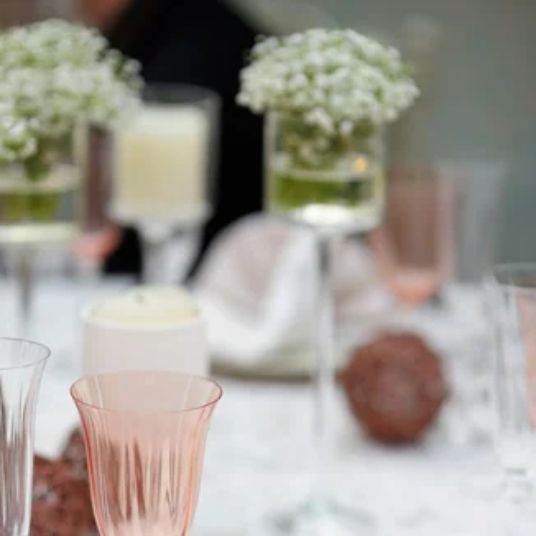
The true width of the white draped napkin at (277, 295) is 0.17 m.
The 3D distance between the white flower bouquet at (43, 79) and the pink wine glass at (143, 520) comes to 0.55 m.
The segment joining the glass candle holder at (334, 214) and the white draped napkin at (277, 295) has a length of 0.34 m.
